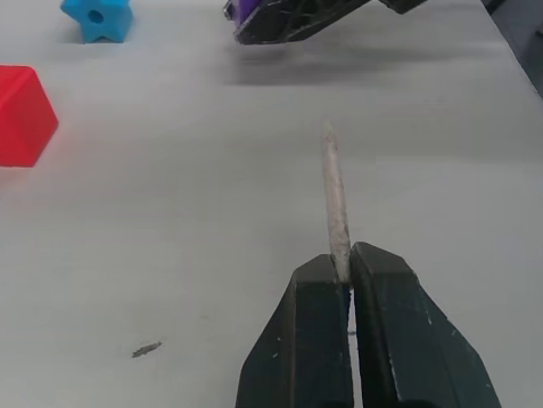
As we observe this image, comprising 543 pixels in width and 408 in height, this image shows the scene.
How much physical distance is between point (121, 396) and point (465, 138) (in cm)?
16.6

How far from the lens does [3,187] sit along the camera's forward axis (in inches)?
7.20

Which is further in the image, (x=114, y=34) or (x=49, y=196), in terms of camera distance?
(x=114, y=34)

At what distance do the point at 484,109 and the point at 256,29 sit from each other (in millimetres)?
111

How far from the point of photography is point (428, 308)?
72mm

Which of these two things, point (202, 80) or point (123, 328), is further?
point (202, 80)

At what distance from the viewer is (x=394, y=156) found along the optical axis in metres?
0.186

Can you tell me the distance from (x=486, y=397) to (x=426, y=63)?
8.14 inches

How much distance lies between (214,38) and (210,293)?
0.162 metres

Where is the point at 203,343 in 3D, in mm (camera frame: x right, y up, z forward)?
(-20, -42, 135)

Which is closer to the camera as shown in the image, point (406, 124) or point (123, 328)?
point (123, 328)

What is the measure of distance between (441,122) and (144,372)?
0.521 feet

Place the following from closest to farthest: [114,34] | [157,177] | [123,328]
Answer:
[123,328], [157,177], [114,34]

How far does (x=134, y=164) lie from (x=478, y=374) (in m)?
0.159

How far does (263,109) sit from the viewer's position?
20.9cm

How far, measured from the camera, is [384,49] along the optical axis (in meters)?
0.241

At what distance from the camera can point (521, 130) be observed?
0.195 m

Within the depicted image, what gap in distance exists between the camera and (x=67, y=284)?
151 mm

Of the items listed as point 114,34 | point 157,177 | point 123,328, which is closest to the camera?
point 123,328

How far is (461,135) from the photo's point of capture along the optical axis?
19.4 cm

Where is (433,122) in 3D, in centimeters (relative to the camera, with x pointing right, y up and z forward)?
(7.3, 3.7, 20.0)

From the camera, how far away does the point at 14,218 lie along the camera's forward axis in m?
0.172

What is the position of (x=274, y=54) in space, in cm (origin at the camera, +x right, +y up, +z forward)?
(0.2, 7.9, 24.1)
